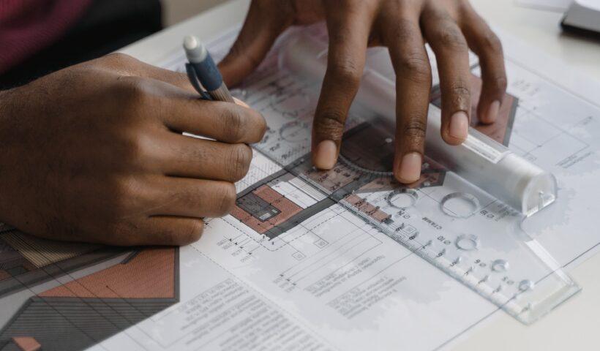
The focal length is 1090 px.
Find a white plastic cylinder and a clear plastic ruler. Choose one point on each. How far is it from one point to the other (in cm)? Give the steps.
White plastic cylinder: at (456, 158), depth ≈ 64.9 cm
Clear plastic ruler: at (417, 206), depth ≈ 62.7 cm
Gap across the image ≈ 3.8 cm
Depth gap = 64.9 - 62.7 = 2.2 cm
Distance = √(gap across the image² + depth gap²) = √(3.8² + 2.2²) = 4.4 cm
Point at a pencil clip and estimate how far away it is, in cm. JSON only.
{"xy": [196, 82], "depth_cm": 58.0}
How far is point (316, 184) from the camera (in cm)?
64.9
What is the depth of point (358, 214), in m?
0.62
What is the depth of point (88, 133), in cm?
58.9
